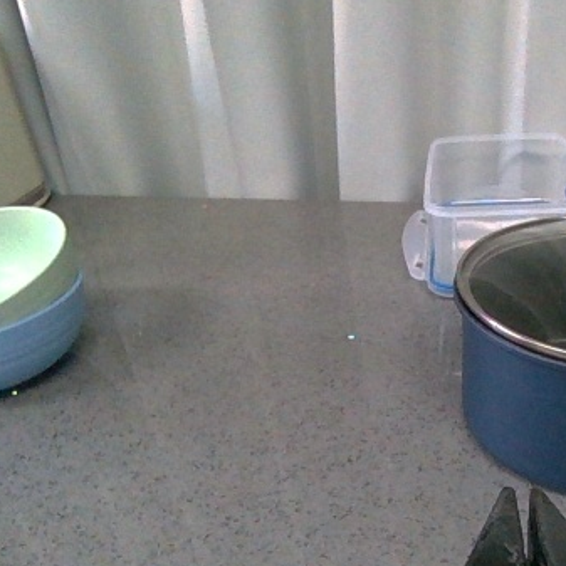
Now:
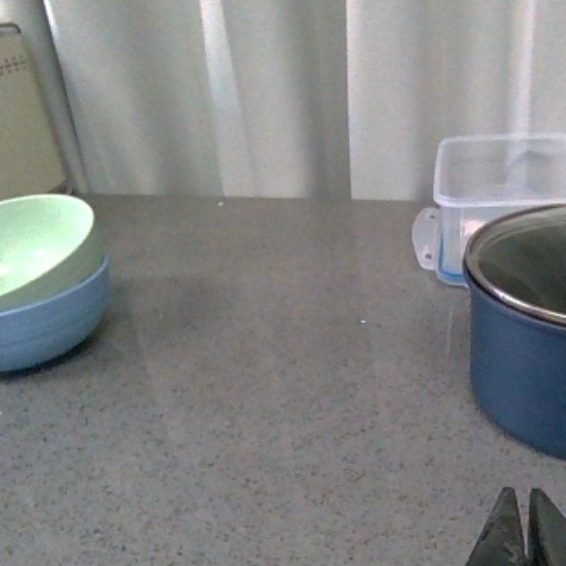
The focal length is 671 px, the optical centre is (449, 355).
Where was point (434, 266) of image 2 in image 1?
[425, 276]
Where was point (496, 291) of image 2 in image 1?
[488, 320]
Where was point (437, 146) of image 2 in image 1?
[428, 148]
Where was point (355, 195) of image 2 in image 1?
[343, 196]
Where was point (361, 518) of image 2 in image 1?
[347, 561]
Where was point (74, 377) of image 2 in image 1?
[48, 401]
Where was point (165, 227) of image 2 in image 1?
[147, 232]
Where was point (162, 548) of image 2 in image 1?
out of view
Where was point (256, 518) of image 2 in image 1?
[236, 561]
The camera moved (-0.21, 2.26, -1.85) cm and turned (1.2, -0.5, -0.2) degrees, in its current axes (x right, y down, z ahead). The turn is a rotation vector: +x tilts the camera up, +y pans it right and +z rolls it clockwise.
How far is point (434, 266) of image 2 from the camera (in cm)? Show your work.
Same point in image 1: (425, 276)
Lens distortion: small
Without the rotation = (425, 276) rotated by (-1.2, 0.5, 0.2) degrees = (431, 290)
Shift in y = 290 - 266 = 24 px
Pixels from centre = 290 - 355 = -65 px
Depth = (focal length * move down - pixels from centre * move ahead) / shift = (671 * 2.26 - (-65) * (-1.85)) / 24 = (1516.46 - 120.25) / 24 = 1396.21 / 24 = 58.2 cm
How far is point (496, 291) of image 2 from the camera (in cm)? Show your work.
Same point in image 1: (488, 320)
Lens distortion: small
Without the rotation = (488, 320) rotated by (-1.2, 0.5, 0.2) degrees = (494, 334)
Shift in y = 334 - 291 = 43 px
Pixels from centre = 334 - 355 = -21 px
Depth = (focal length * move down - pixels from centre * move ahead) / shift = (671 * 2.26 - (-21) * (-1.85)) / 43 = (1516.46 - 38.85) / 43 = 1477.61 / 43 = 34.4 cm
